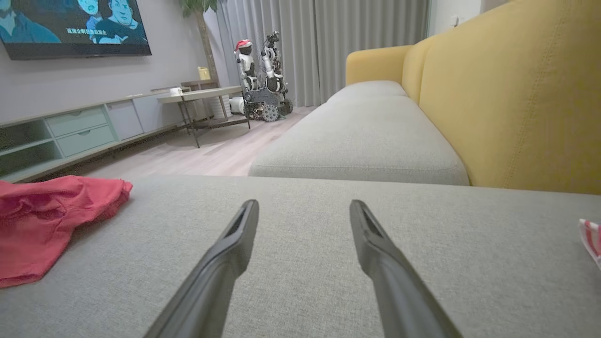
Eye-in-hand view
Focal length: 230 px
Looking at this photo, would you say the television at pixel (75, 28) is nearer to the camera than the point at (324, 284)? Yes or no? No
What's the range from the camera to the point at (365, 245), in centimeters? 8.6 centimeters
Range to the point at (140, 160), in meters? 1.960 meters
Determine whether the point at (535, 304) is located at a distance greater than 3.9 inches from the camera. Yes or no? Yes
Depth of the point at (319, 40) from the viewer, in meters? 3.255 meters
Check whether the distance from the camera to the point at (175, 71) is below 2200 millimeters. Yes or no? No
